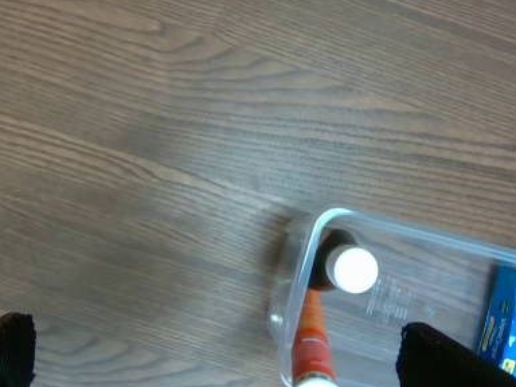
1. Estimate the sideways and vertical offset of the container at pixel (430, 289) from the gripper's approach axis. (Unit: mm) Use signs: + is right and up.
[202, -196]
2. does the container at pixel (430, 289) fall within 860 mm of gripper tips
yes
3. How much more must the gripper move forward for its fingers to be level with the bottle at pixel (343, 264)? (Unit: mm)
161
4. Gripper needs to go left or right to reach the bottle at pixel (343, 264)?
right
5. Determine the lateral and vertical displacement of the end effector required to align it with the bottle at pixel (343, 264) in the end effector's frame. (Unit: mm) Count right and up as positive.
[83, -99]
